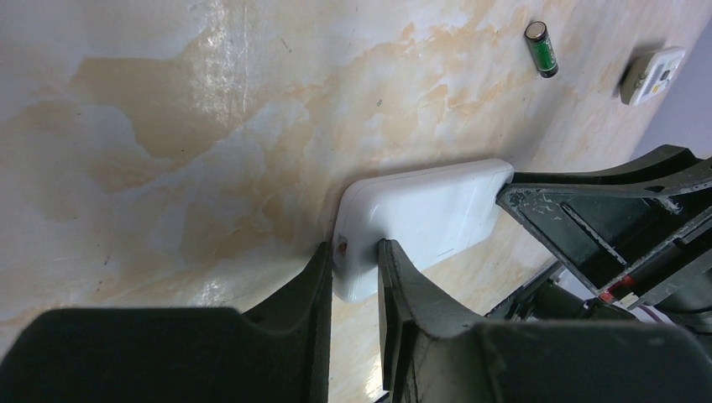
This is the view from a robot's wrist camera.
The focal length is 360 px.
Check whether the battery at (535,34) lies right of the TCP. Yes.
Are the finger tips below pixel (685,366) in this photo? No.
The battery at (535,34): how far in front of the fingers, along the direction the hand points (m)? 0.098 m.
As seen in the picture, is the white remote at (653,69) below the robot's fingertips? No.
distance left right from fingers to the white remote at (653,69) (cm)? Right: 27.1 cm.
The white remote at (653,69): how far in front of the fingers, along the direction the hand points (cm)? 22.9 cm.
